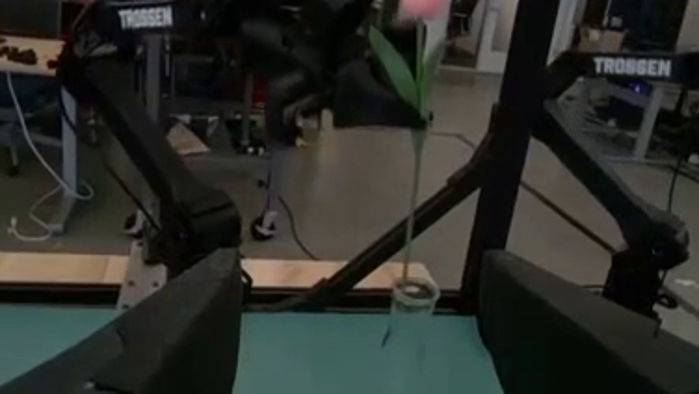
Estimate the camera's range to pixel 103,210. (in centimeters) Estimated at 305.7 centimeters.
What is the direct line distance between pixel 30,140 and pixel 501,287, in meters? ~3.624 meters
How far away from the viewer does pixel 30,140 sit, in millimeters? That's 3228 millimeters.
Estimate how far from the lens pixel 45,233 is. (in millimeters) 2751 millimeters, roughly.
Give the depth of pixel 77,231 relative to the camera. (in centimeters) The camera is 281.8 centimeters from pixel 77,231.
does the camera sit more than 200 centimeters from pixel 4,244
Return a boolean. true
